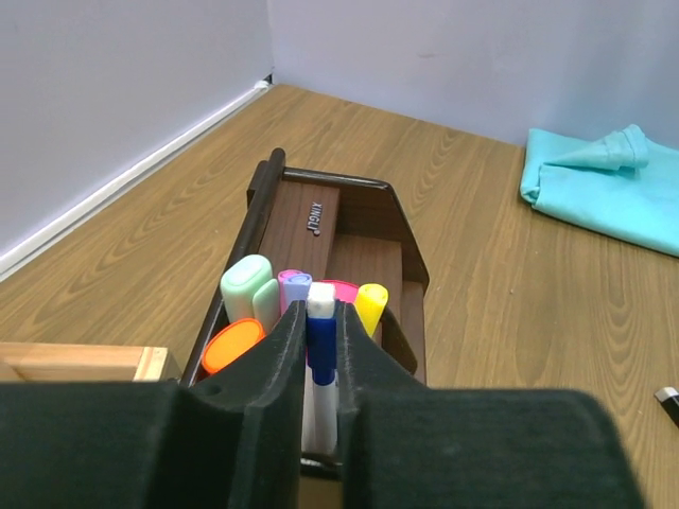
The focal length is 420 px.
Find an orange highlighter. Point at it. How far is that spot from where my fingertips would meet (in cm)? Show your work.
Where the fingertips would meet: at (324, 312), depth ≈ 14.9 cm
Orange highlighter: at (241, 334), depth ≈ 16.2 cm
Ahead = object depth − fingertip depth = 16.2 − 14.9 = 1.3 cm
Right of the fingertips ≈ -3.3 cm
Down from the fingertips ≈ 1.1 cm
Distance = √(ahead² + right² + down²) = √(1.3² + (-3.3)² + 1.1²) = 3.7 cm
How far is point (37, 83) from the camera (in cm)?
37.4
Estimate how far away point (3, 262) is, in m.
0.381
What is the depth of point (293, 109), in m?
0.614
